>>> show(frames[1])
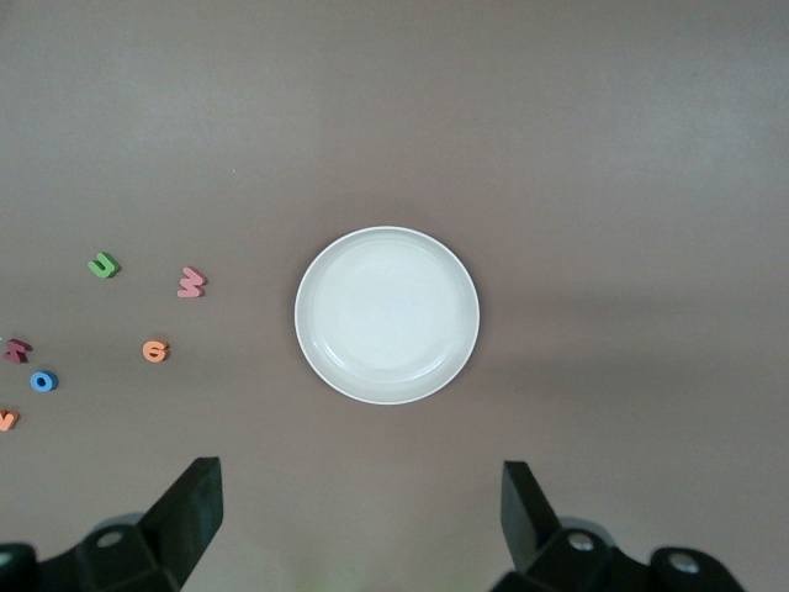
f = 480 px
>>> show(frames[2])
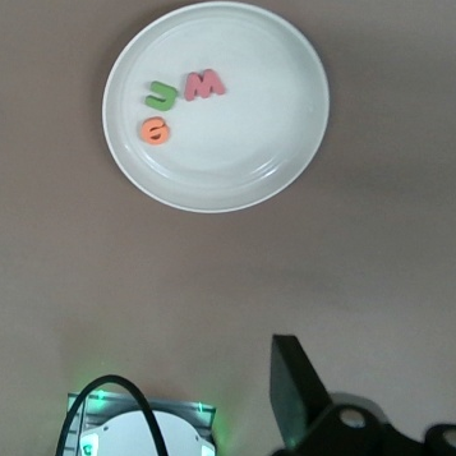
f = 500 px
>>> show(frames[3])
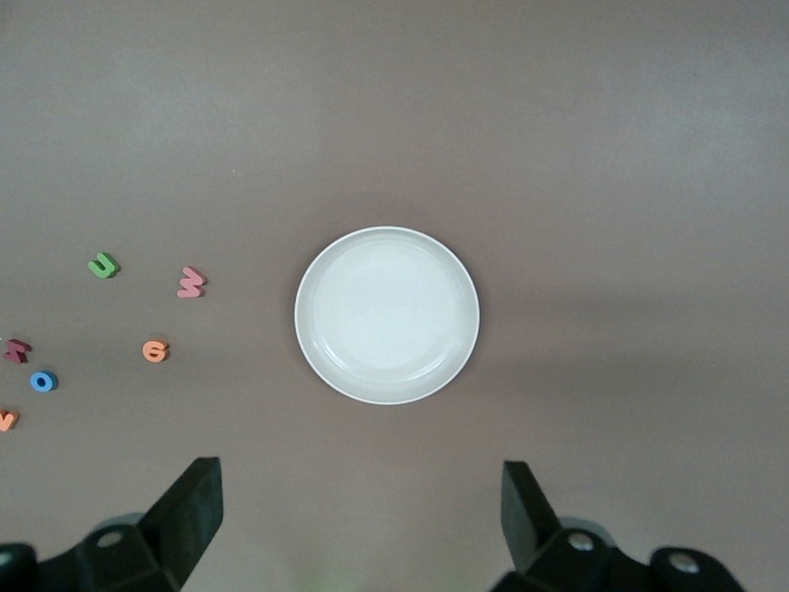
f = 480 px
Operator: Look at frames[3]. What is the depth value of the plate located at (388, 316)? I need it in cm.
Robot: ~53.3 cm
